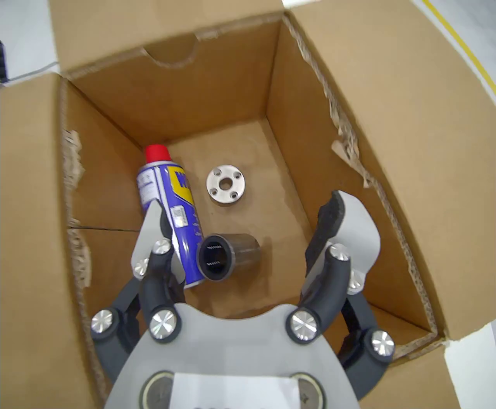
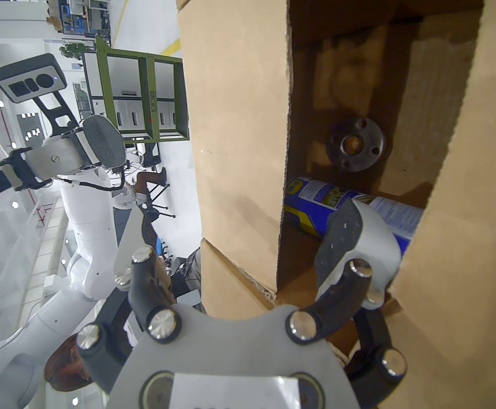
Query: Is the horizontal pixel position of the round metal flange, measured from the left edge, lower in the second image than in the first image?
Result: No.
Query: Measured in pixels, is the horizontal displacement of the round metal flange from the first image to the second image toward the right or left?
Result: Right.
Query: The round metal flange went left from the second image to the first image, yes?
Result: Yes.
